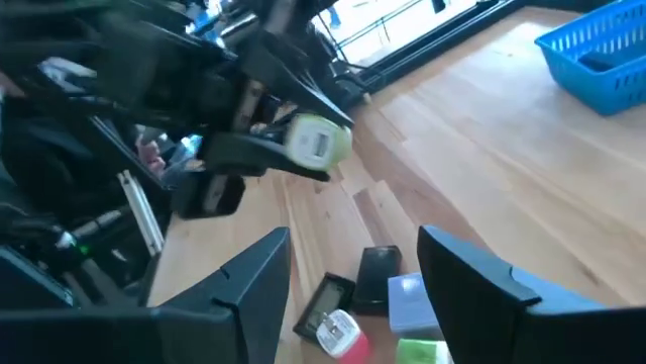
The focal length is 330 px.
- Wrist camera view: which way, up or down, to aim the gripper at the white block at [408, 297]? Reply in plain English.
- Down from the camera's view.
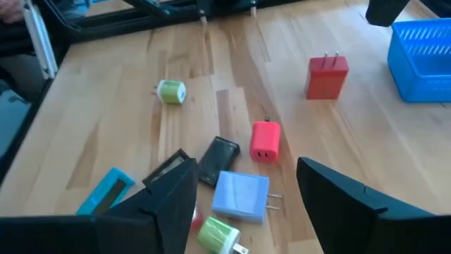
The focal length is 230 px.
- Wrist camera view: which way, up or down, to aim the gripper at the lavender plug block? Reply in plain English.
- Down from the camera's view.
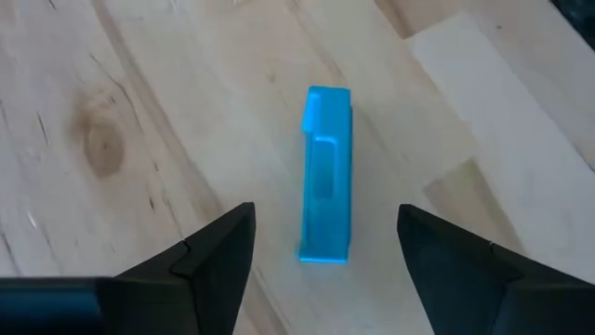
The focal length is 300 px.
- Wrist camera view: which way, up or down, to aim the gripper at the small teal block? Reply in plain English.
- Up from the camera's view.
